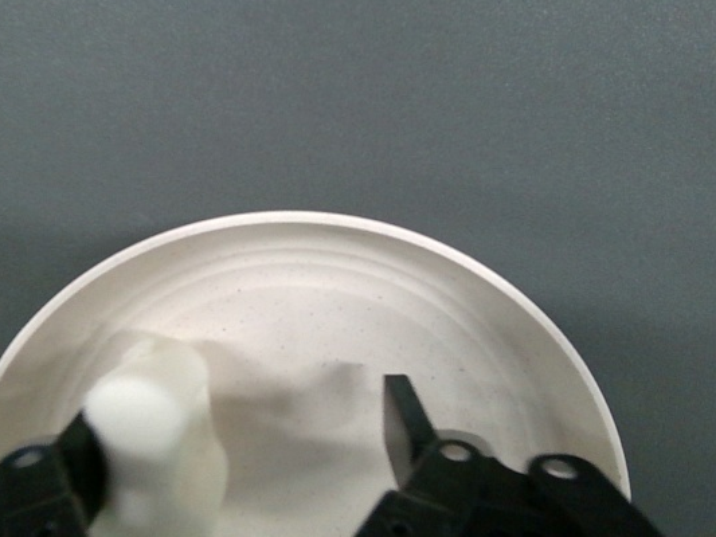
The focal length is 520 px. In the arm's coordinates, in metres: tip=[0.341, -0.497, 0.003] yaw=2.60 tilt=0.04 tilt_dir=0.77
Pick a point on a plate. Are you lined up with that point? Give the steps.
Plate: pixel (301, 231)
Spot straight below the gripper: (261, 402)
Error right in the image ~ 0.015 m
Error up in the image ~ 0.059 m
Image right, in the arm's axes = (cos(yaw), sin(yaw)) = (cos(2.60), sin(2.60)) = (-0.857, 0.516)
Image up, in the arm's axes = (-sin(yaw), cos(yaw)) = (-0.516, -0.857)
Move = error right * image right + error up * image up = 0.015 * (-0.857, 0.516) + 0.059 * (-0.516, -0.857) = (-0.043, -0.043) m
Goal = tip + move = (0.341, -0.497) + (-0.043, -0.043) = (0.298, -0.540) m
Length of the move = sqrt((-0.043)**2 + (-0.043)**2) = 0.061 m
Lined up (within 0.02 m)? 0.061 >= 0.02, so no
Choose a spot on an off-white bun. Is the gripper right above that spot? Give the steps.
Off-white bun: pixel (156, 436)
Spot straight below the gripper: (261, 402)
Error right in the image ~ -0.022 m
Error up in the image ~ 0.014 m, ignoring height (the point only appears below the landing spot because of the viewpoint)
Image right, in the arm's axes = (cos(yaw), sin(yaw)) = (cos(2.60), sin(2.60)) = (-0.857, 0.516)
Image up, in the arm's axes = (-sin(yaw), cos(yaw)) = (-0.516, -0.857)
Move = error right * image right + error up * image up = -0.022 * (-0.857, 0.516) + 0.014 * (-0.516, -0.857) = (0.012, -0.023) m
Goal = tip + move = (0.341, -0.497) + (0.012, -0.023) = (0.353, -0.520) m
Length of the move = sqrt(0.012**2 + (-0.023)**2) = 0.026 m
Lined up (within 0.02 m)? 0.026 >= 0.02, so no
